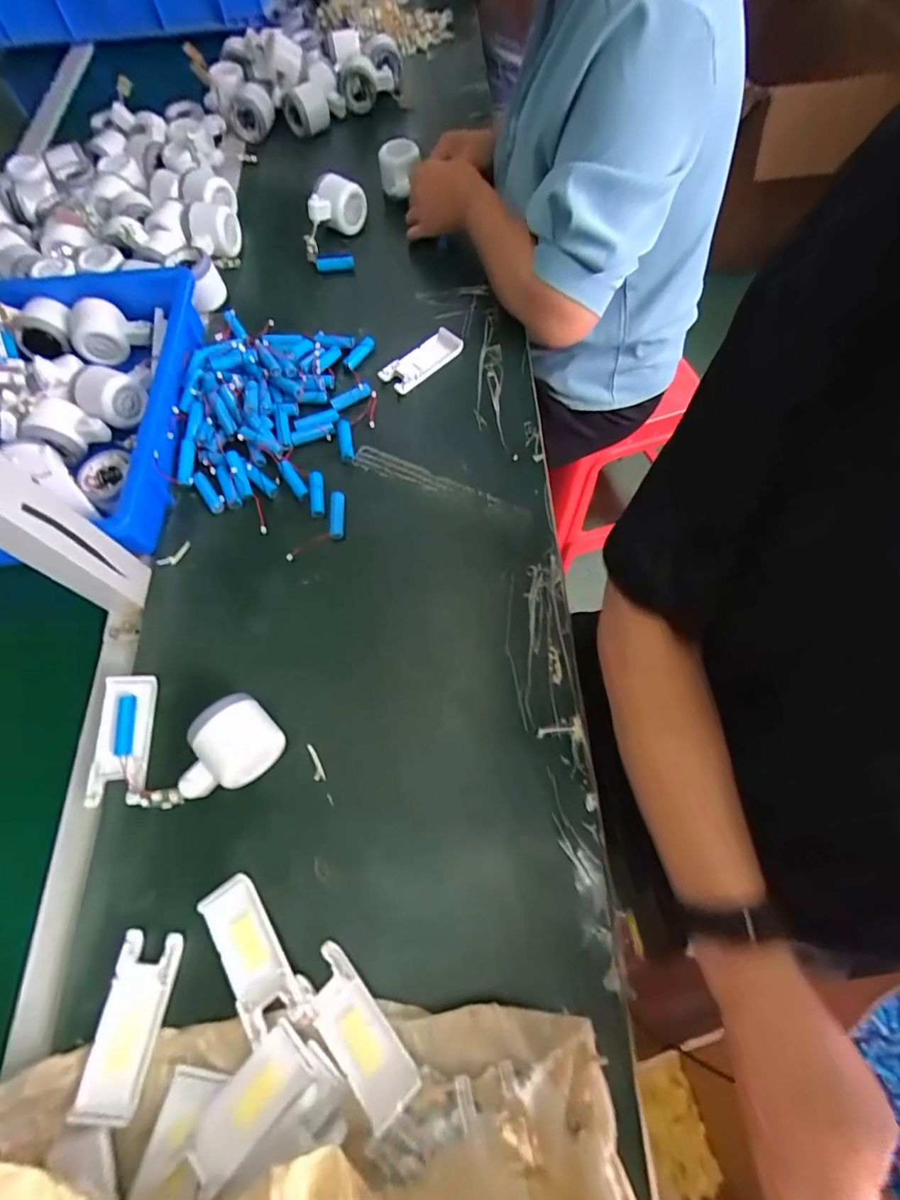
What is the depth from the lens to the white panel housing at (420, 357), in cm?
59.1
